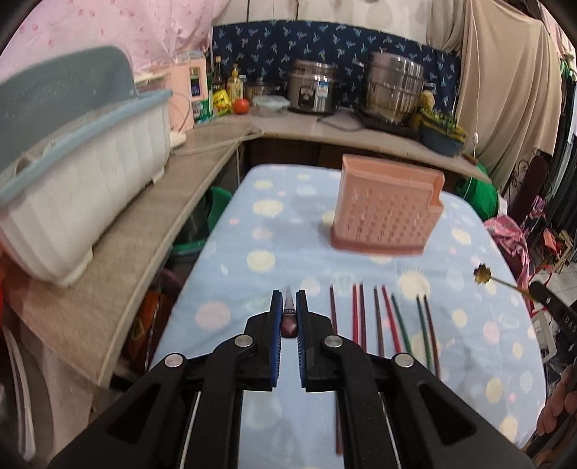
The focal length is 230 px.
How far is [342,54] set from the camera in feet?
3.015

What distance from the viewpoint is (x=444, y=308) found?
29.4cm

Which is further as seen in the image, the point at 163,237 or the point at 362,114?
the point at 362,114

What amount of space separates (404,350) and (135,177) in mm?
482

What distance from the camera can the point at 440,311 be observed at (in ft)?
0.954

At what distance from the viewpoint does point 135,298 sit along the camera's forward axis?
0.713ft

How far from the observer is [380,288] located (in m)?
0.326

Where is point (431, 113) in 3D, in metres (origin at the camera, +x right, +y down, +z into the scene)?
(0.620, -0.525, 0.749)

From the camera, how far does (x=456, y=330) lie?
0.263 m

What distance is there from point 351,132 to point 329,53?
1.905ft

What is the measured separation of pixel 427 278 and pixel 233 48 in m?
1.386

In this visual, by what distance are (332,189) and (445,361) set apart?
1.419 feet

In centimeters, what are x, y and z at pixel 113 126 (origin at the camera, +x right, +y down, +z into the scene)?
(-23.4, -14.6, 21.4)

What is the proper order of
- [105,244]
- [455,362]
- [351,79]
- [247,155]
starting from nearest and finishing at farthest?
[455,362] < [105,244] < [247,155] < [351,79]

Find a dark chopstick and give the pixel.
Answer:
(290, 323)

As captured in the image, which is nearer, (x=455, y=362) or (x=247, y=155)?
(x=455, y=362)

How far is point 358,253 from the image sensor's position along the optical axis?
377 millimetres

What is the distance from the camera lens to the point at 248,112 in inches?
35.86
